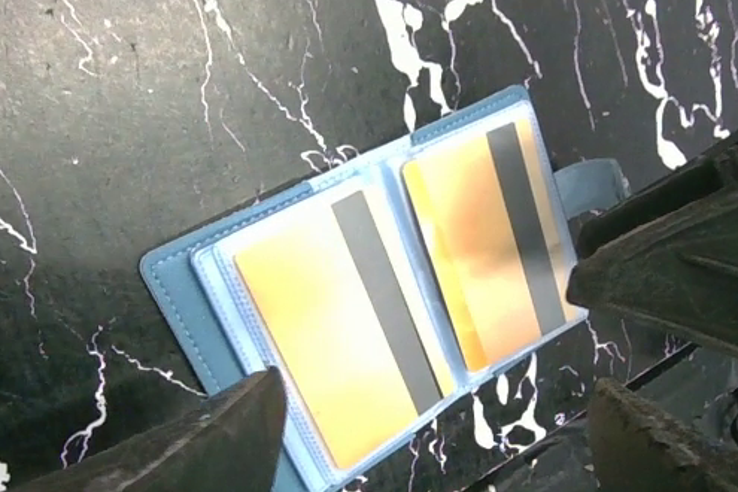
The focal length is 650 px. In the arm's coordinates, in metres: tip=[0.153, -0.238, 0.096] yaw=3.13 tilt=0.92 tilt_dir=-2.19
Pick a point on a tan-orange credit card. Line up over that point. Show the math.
Tan-orange credit card: pixel (477, 188)
Going straight down, the gripper lands at: (295, 338)
Gap right in the picture ≈ 0.074 m
Gap up in the picture ≈ 0.049 m
Picture right, in the arm's axes = (cos(yaw), sin(yaw)) = (cos(3.13), sin(3.13)) = (-1.000, 0.012)
Picture up, in the arm's axes = (-sin(yaw), cos(yaw)) = (-0.012, -1.000)
Move = gap right * picture right + gap up * picture up = 0.074 * (-1.000, 0.012) + 0.049 * (-0.012, -1.000) = (-0.075, -0.048) m
Goal = tip + move = (0.153, -0.238) + (-0.075, -0.048) = (0.078, -0.286) m
Length of the move = sqrt((-0.075)^2 + (-0.048)^2) = 0.089 m
Lined up before moving (within 0.02 m)? 0.089 >= 0.02, so no
